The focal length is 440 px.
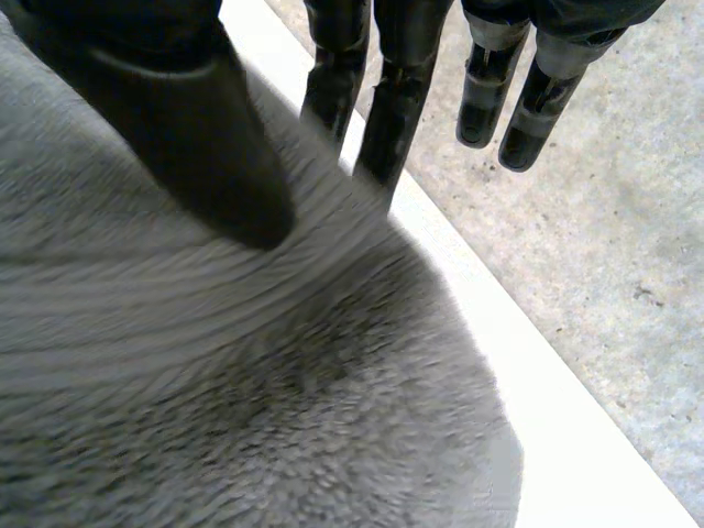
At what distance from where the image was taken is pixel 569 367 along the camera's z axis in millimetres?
472

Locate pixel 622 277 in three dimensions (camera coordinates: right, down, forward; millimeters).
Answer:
(283, 18, 444)

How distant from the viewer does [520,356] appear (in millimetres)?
411

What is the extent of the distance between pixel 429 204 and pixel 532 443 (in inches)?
11.11

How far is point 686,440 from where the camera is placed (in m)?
0.427

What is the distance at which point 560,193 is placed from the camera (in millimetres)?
466

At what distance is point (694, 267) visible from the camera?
415 millimetres

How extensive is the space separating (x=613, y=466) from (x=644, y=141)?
0.313 meters

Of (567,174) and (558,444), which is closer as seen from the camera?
(558,444)

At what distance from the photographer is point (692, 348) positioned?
42.0 centimetres

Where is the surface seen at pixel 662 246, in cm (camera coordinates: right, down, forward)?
(31.2, -1.3, 42.6)

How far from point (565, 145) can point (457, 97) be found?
135 mm

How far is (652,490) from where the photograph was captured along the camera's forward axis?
1.350 ft

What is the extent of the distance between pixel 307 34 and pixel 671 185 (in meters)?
0.479

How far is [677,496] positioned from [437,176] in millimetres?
418

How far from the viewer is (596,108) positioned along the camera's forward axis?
0.445 metres

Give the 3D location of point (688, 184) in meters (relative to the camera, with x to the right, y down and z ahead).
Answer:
(0.328, -0.074, 0.414)

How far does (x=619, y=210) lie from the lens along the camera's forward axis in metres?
0.441

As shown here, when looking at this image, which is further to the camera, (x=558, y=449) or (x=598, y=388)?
(x=598, y=388)

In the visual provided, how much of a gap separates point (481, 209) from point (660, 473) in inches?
12.96
